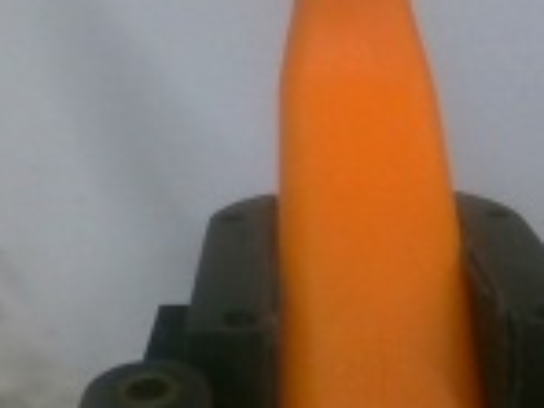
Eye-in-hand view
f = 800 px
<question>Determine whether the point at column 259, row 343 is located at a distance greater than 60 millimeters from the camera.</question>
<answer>Yes</answer>
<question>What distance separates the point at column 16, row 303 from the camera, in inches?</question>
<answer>Estimated at 6.9 inches.</answer>
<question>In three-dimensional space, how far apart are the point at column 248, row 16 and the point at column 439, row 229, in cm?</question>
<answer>I get 15.9 centimeters.</answer>
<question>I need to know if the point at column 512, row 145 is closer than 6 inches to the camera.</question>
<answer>No</answer>
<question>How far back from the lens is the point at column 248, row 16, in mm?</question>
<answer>That's 231 millimeters.</answer>
